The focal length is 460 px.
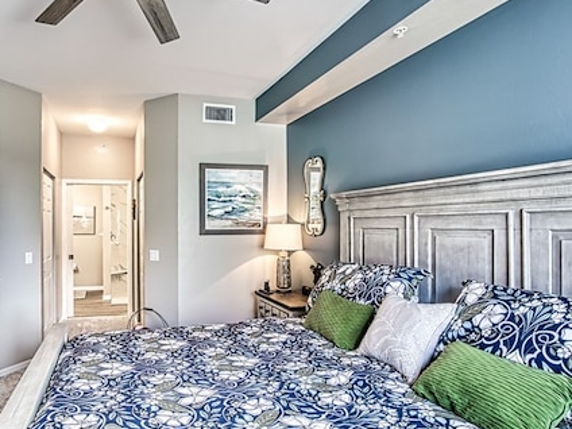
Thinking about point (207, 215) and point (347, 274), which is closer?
point (347, 274)

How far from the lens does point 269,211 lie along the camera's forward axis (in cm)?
494

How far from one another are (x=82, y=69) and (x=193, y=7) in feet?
5.15

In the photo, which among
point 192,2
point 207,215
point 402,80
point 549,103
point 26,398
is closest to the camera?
point 26,398

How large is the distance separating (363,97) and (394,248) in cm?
126

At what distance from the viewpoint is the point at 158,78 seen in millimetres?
4038

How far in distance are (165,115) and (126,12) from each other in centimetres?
196

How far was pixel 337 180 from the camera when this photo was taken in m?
4.00

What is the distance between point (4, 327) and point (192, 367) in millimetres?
2989

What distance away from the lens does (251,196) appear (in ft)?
15.9

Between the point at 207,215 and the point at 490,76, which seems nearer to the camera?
the point at 490,76

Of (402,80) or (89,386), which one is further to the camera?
(402,80)

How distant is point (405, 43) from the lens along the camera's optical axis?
277 cm

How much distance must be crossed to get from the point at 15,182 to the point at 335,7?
3.43 metres

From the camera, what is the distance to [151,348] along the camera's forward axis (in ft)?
8.08

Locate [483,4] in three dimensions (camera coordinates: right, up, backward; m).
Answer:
(0.97, 1.04, -2.31)

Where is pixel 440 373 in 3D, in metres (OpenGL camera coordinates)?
(0.58, -0.60, -1.86)

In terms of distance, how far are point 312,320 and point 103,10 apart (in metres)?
2.33

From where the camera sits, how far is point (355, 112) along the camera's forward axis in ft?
12.3

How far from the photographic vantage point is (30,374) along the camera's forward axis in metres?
2.01

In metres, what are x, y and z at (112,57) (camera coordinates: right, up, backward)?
(-1.39, 1.26, -3.46)

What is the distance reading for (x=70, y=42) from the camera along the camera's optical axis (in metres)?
3.14

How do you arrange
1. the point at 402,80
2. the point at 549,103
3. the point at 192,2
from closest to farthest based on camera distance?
the point at 549,103, the point at 192,2, the point at 402,80
